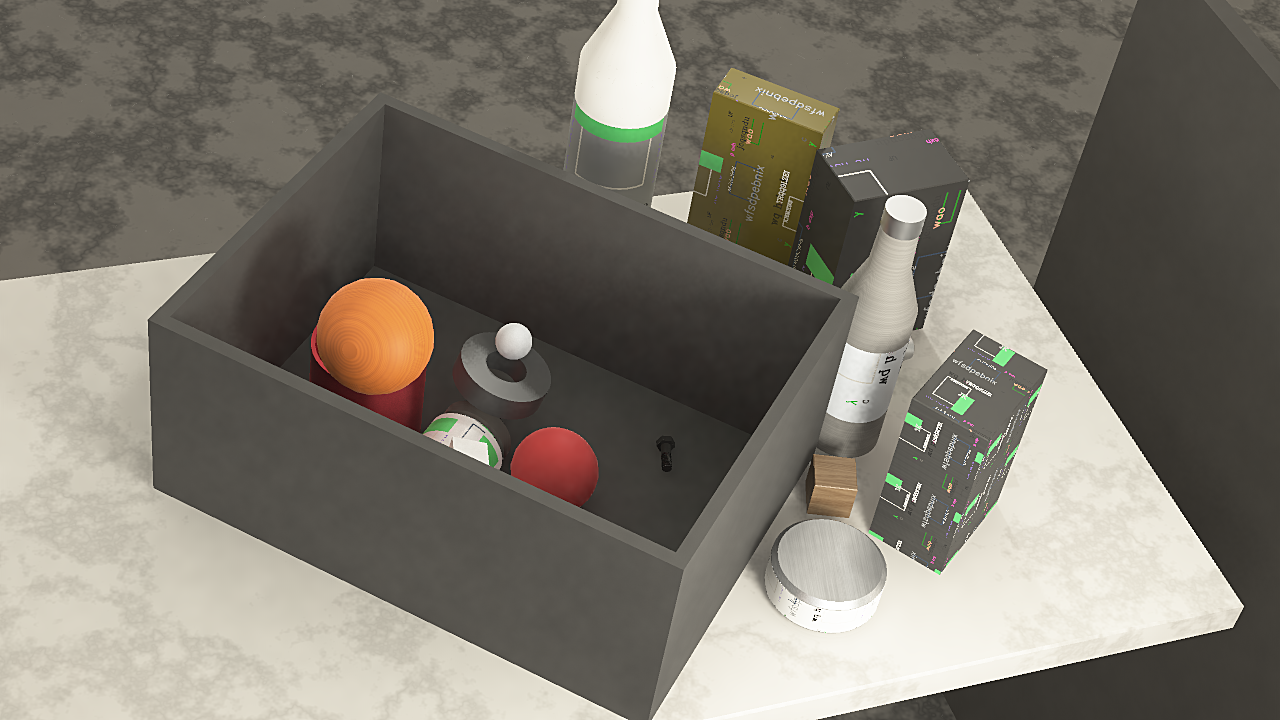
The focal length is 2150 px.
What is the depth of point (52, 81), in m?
3.039
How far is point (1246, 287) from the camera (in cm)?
182.1
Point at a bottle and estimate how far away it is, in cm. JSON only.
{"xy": [875, 333], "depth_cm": 157.6}
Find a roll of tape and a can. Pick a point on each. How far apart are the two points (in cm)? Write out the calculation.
Roll of tape: at (494, 389), depth ≈ 156.1 cm
Can: at (825, 575), depth ≈ 153.7 cm
Offset in the image plane ≈ 27.2 cm
Depth offset = 156.1 - 153.7 = 2.4 cm
Straight-line distance = sqrt(offset in the image plane^2 + depth offset^2) = sqrt(27.2^2 + 2.4^2) = 27.3 cm
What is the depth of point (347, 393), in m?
1.535
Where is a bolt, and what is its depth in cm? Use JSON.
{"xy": [665, 451], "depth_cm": 163.2}
